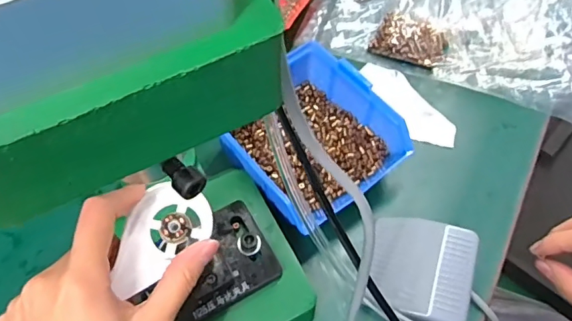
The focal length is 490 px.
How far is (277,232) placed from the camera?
0.36 metres

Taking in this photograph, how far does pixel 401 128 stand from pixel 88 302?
0.27 meters

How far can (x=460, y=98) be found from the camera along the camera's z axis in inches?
18.82

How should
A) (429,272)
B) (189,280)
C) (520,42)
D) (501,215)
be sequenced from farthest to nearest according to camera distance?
1. (520,42)
2. (501,215)
3. (429,272)
4. (189,280)

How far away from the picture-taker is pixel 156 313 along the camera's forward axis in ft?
0.78

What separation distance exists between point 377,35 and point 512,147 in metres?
0.17

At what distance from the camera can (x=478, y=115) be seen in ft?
1.53

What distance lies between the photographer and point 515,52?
0.51 m

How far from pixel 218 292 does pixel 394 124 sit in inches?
7.59

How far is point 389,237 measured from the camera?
1.271 feet

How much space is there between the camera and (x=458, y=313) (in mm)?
349

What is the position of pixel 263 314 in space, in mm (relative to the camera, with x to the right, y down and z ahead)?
(-16, 108, 342)

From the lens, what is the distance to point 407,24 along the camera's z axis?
0.51m

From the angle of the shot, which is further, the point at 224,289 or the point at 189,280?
the point at 224,289

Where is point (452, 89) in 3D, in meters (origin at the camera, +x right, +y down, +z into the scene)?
(0.164, -0.070, 0.483)

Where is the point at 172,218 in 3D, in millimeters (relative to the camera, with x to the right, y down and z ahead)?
(-63, 32, 269)

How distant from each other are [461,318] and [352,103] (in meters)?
0.20

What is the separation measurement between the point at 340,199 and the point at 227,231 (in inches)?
3.97

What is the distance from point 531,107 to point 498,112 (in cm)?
3.8

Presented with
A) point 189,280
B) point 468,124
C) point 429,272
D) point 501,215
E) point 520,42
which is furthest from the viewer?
point 520,42

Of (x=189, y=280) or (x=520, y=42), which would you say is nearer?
(x=189, y=280)

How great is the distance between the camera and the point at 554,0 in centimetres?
53.9

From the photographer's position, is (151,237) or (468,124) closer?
(151,237)
